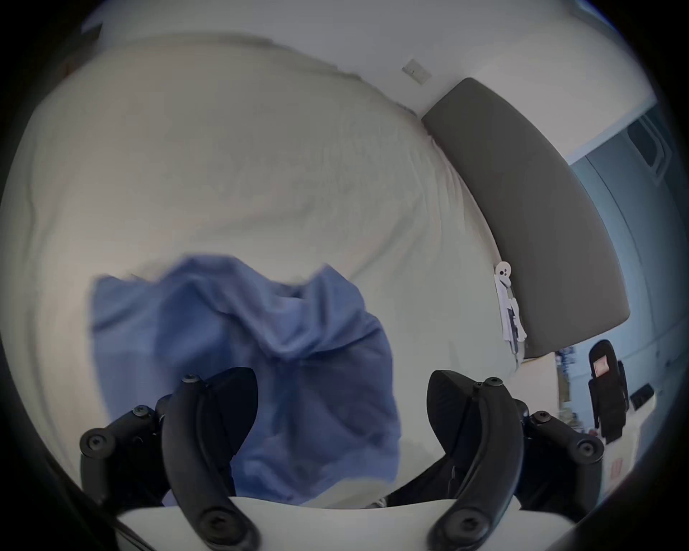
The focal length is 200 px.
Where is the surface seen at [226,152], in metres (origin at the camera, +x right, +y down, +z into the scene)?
(-0.173, -0.182, 0.230)

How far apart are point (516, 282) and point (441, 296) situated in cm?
61.3

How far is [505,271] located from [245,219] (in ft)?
2.551

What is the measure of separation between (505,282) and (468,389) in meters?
0.699

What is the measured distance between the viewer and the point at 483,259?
52.9cm

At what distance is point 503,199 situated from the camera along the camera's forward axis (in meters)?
0.680

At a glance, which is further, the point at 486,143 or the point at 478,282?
the point at 486,143

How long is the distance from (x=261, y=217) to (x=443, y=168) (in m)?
0.810

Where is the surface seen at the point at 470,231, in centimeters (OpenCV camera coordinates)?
(40.0, -14.4, 56.2)

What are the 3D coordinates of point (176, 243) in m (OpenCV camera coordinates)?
(-0.172, -0.034, 0.161)

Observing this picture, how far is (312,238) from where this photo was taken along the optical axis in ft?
0.815

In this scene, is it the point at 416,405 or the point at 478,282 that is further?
the point at 478,282

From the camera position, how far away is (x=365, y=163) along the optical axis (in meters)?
0.392

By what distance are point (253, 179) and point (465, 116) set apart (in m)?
1.219

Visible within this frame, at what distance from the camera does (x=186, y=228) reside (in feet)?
0.563

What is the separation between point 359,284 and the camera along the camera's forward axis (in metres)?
0.255

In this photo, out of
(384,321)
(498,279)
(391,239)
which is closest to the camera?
(384,321)

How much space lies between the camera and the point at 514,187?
0.625m

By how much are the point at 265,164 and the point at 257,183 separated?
0.047 meters

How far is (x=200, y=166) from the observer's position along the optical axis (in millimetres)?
201

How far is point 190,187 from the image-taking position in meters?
0.187

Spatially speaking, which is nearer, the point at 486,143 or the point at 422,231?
the point at 422,231

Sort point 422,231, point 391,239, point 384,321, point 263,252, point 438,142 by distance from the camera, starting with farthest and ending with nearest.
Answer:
point 438,142 > point 422,231 > point 391,239 > point 384,321 > point 263,252
